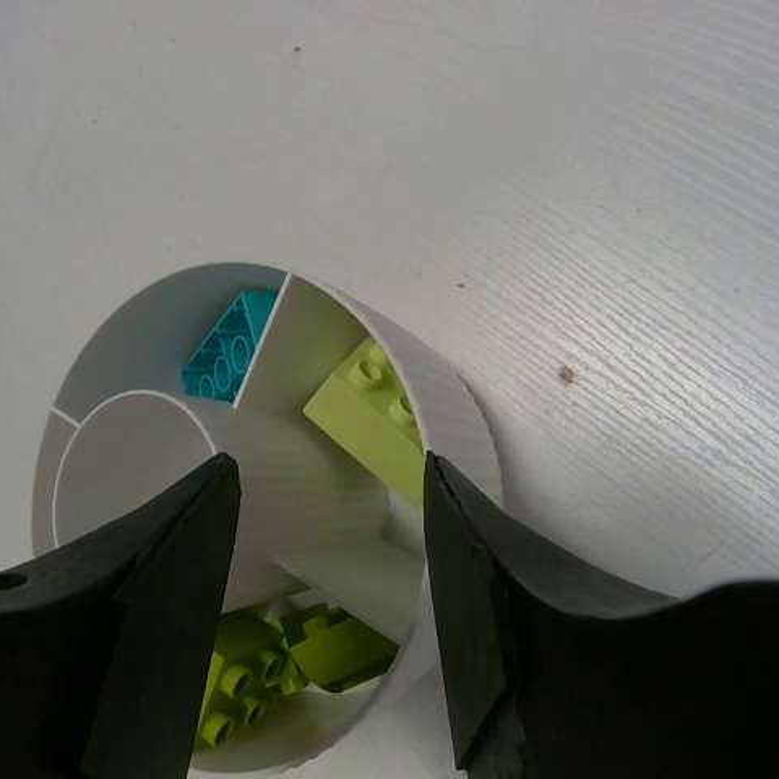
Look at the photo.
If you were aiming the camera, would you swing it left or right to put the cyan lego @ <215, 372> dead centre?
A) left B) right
A) left
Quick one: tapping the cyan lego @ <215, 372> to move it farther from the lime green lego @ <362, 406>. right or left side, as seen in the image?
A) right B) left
A) right
